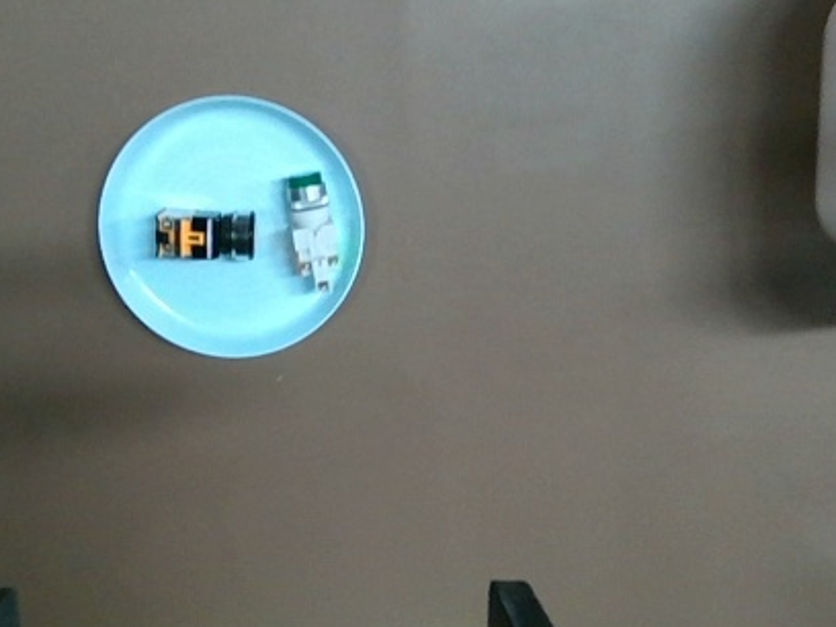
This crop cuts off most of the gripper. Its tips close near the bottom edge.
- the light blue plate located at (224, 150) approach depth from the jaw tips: 15.7in
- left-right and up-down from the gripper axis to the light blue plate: 2.0in left and 5.2in up
